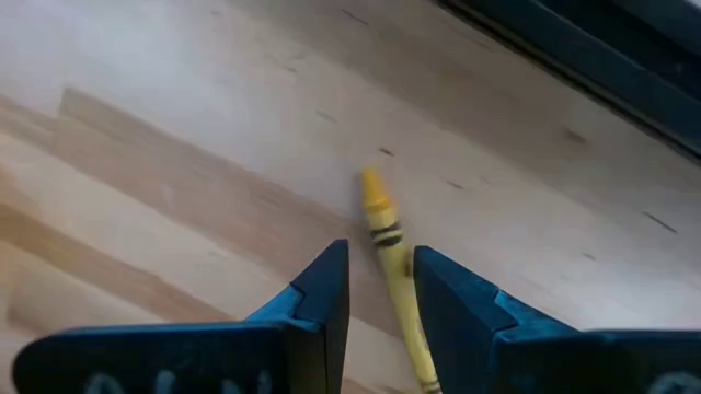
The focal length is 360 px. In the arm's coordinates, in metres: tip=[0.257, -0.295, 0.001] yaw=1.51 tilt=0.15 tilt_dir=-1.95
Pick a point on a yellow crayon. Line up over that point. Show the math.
Yellow crayon: pixel (392, 247)
Spot straight below the gripper: (391, 251)
Gap right in the image ≈ 0.000 m
Gap up in the image ≈ 0.001 m
Image right, in the arm's axes = (cos(yaw), sin(yaw)) = (cos(1.51), sin(1.51)) = (0.061, 0.998)
Image up, in the arm's axes = (-sin(yaw), cos(yaw)) = (-0.998, 0.061)
Move = gap right × image right + gap up × image up = 0.000 × (0.061, 0.998) + 0.001 × (-0.998, 0.061) = (-0.001, 0.000) m
Goal = tip + move = (0.257, -0.295) + (-0.001, 0.000) = (0.256, -0.295) m
Length of the move = √((-0.001)² + 0.000²) = 0.001 m
Lined up before moving (within 0.02 m)? 0.001 < 0.02, so yes
